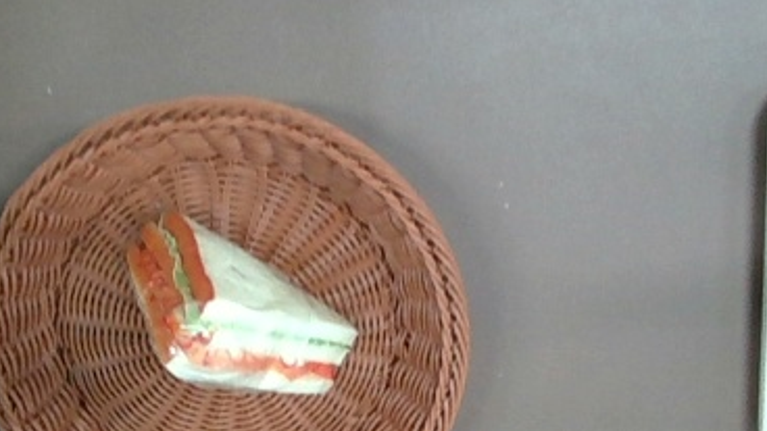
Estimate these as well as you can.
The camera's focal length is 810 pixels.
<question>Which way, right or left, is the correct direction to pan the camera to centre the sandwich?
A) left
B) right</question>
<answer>A</answer>
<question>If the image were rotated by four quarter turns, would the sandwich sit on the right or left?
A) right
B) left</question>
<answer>B</answer>
